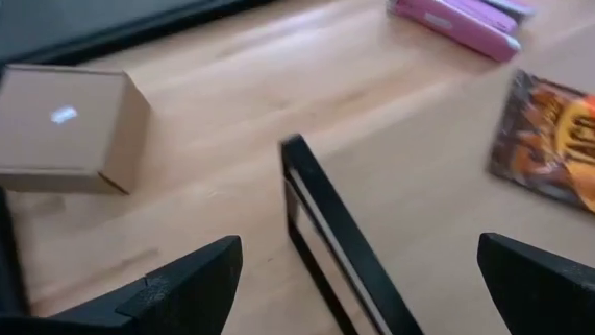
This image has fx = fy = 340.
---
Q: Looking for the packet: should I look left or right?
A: right
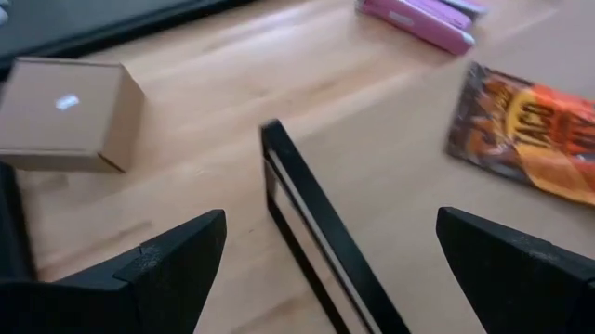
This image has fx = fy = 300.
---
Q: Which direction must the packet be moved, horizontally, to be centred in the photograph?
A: left
